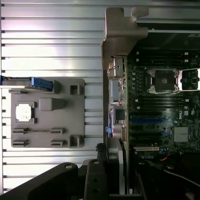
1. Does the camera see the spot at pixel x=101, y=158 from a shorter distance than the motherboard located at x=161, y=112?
Yes.
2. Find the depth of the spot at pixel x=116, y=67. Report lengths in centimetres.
12.5 centimetres.
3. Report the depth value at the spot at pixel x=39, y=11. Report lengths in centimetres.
50.5 centimetres.
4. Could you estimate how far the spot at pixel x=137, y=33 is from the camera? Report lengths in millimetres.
100 millimetres.
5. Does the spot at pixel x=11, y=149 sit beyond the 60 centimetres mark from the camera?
No.
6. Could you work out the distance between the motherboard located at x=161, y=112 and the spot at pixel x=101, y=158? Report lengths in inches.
15.7 inches.
